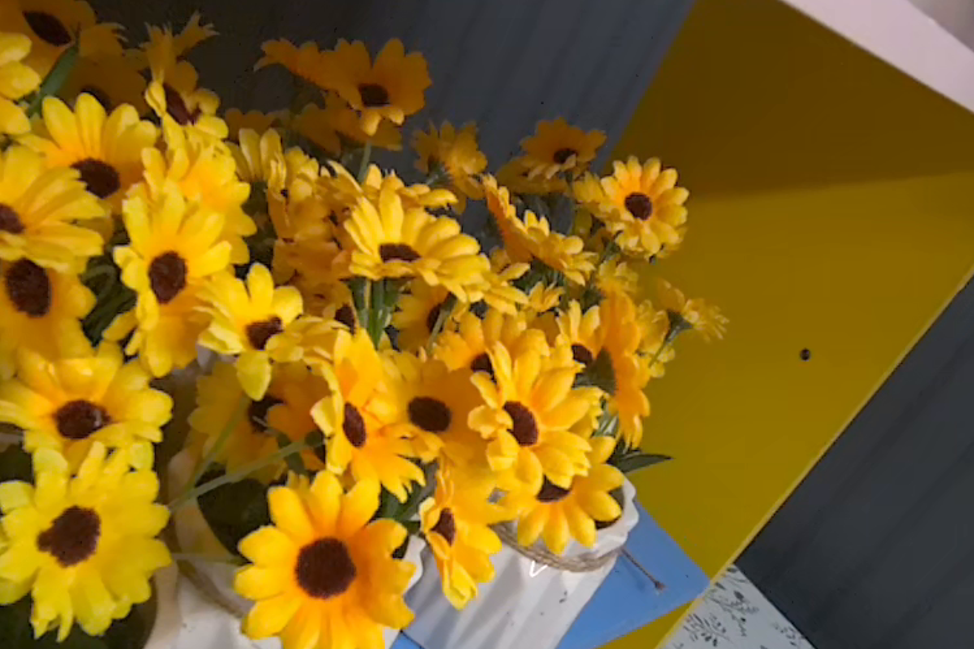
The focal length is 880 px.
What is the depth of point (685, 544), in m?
0.517
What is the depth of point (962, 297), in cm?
73.5
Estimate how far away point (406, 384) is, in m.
0.216
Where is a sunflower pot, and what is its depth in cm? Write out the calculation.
Position in the image: (494, 639)
Edge pixels: (420, 646), (623, 550)
Size in pixels = sqrt((623 - 420)**2 + (646 - 550)**2) = 225 px
True size ~ 9.0 cm
Depth = focal length * true size / size in pixels = 880 * 9.0 / 225 = 35.2 cm
